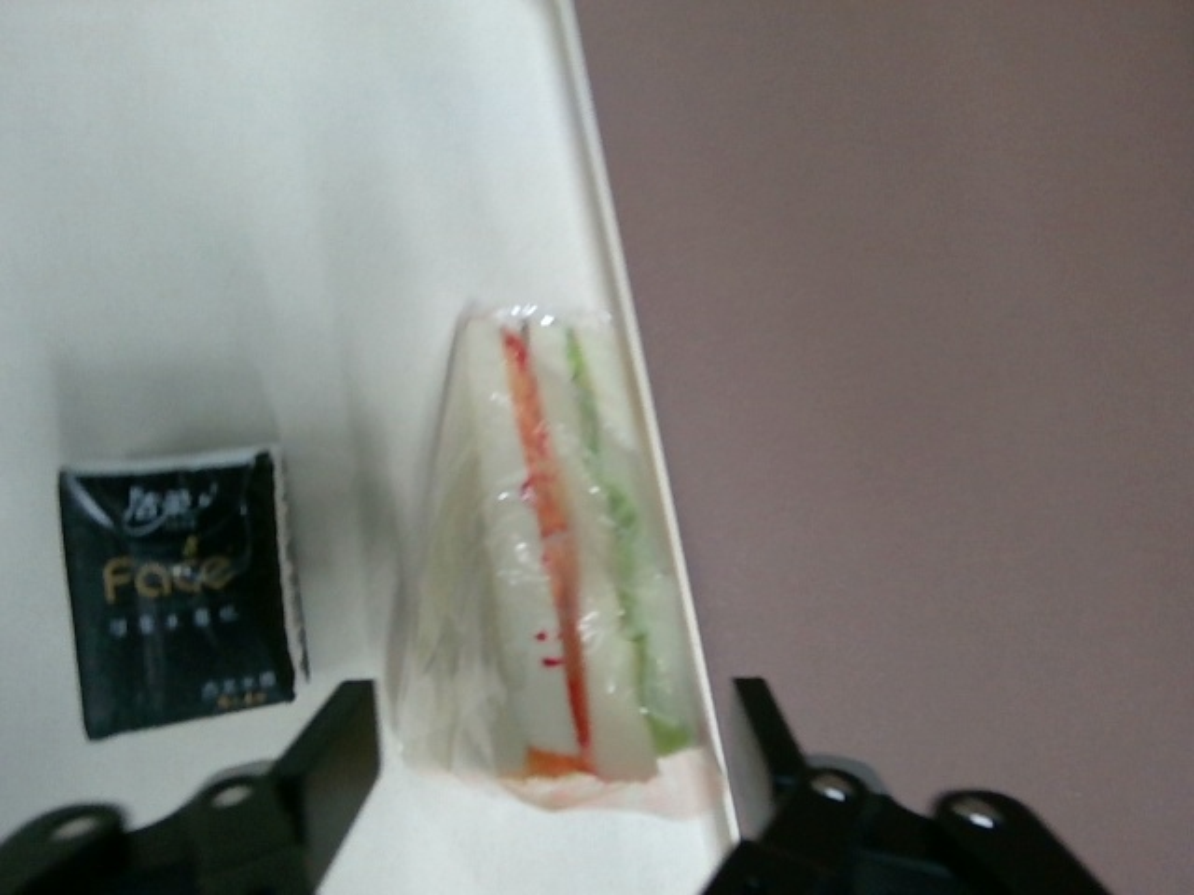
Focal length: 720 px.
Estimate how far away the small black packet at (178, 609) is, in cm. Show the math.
Real span ~ 6.9 cm
Opposite edges: (164, 467), (190, 719)
Apparent span = sqrt((190 - 164)**2 + (719 - 467)**2) = 253 px
Distance = focal length * real span / apparent span = 720 * 6.9 / 253 = 19.6 cm
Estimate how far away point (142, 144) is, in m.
0.221
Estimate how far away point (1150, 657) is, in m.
0.301
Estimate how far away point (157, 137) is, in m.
0.222
